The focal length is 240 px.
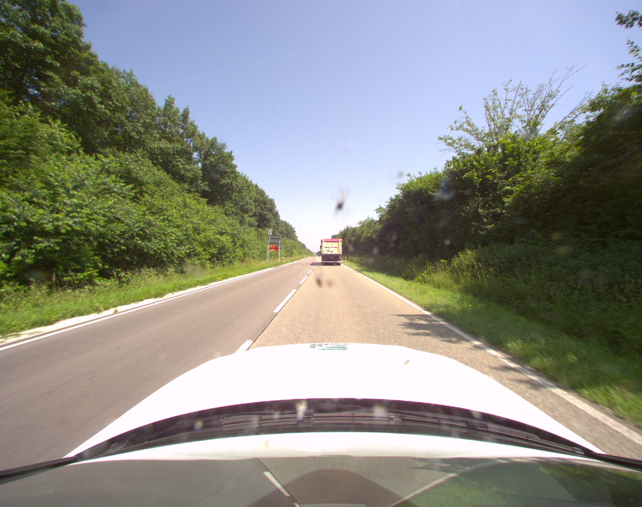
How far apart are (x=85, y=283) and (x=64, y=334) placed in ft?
25.5

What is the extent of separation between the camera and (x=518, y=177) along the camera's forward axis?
882 centimetres

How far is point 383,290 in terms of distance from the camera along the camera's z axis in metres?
9.99

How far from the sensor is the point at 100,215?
37.5 feet

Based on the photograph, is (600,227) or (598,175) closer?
(598,175)

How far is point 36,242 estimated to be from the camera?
852 cm

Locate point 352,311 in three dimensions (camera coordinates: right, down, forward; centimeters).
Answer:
(72, 155, 637)

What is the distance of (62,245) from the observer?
8.88m

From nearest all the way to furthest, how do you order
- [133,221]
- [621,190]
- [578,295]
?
[578,295] < [621,190] < [133,221]

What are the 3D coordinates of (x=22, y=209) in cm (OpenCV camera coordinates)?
(-954, -132, 757)

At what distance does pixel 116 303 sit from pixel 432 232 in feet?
55.2

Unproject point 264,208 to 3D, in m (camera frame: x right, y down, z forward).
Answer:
(-16.16, -11.30, 63.19)

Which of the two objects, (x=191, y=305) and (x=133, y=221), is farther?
(x=133, y=221)

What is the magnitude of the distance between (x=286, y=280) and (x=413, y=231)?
1025 cm

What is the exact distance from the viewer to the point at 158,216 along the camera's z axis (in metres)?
15.8

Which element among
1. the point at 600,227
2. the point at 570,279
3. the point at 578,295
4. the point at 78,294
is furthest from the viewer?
the point at 78,294

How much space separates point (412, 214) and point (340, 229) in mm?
59394

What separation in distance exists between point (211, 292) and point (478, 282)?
9.88 meters

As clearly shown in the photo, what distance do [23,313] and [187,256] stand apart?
13.7 metres

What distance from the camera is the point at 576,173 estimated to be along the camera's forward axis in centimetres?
715

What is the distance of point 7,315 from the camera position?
5.84 meters

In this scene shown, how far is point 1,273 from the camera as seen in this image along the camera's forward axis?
7.40 metres

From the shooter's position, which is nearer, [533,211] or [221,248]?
[533,211]
